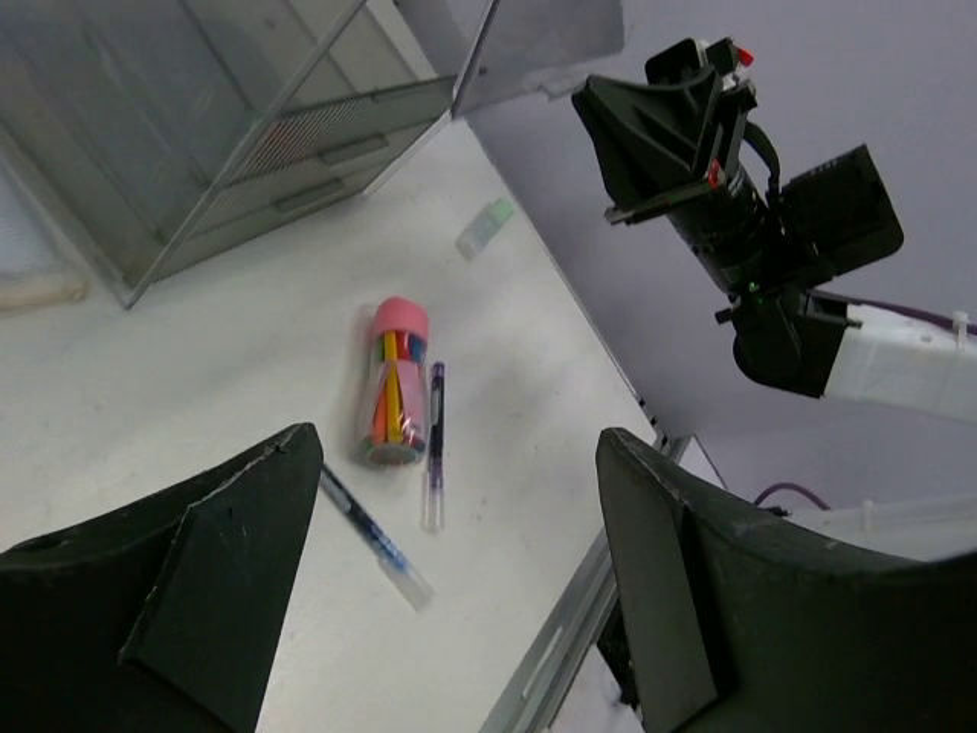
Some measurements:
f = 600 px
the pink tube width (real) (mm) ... 43
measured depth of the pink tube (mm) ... 411
